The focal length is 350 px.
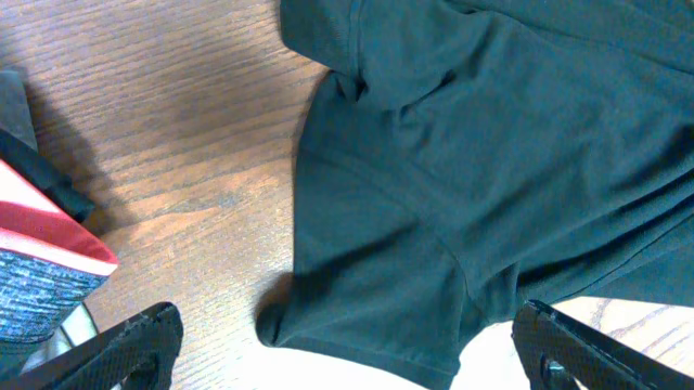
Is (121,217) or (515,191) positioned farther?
(515,191)

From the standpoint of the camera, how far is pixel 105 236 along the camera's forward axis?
0.235 meters

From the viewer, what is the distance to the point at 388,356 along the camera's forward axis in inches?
10.13

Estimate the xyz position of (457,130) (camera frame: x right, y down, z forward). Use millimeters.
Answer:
(88, -53, 288)

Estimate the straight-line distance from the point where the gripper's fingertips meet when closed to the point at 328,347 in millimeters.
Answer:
173

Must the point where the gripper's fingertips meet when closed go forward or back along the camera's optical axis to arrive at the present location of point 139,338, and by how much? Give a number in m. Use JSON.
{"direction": "back", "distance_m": 0.020}

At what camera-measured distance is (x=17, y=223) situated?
0.168 metres

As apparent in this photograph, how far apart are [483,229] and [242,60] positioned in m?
0.228

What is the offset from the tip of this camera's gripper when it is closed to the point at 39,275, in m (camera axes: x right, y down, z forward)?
(-0.144, 0.004, 0.068)

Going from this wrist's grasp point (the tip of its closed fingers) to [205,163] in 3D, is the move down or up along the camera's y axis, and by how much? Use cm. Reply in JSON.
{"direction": "up", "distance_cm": 5.7}

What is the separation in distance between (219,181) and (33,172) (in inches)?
3.96

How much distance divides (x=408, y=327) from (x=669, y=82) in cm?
33.1

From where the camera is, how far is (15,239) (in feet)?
0.524

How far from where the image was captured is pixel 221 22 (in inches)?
10.42

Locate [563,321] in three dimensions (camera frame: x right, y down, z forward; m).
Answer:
(0.048, 0.028, 0.078)

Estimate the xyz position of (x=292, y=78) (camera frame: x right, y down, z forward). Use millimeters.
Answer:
(-43, -90, 269)

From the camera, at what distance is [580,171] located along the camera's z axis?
11.76 inches

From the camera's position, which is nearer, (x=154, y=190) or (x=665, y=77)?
(x=154, y=190)

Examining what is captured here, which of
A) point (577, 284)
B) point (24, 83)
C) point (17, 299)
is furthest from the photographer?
point (577, 284)

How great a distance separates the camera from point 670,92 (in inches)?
12.71

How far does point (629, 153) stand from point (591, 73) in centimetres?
7.9

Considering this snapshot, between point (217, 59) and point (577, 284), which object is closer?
point (217, 59)

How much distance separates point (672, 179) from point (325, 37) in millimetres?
321

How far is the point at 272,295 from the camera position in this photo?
0.250m

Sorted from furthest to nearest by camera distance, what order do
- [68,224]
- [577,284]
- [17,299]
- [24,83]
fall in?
[577,284]
[24,83]
[68,224]
[17,299]

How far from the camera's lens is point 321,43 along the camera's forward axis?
0.273 metres

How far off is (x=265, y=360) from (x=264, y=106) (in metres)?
0.182
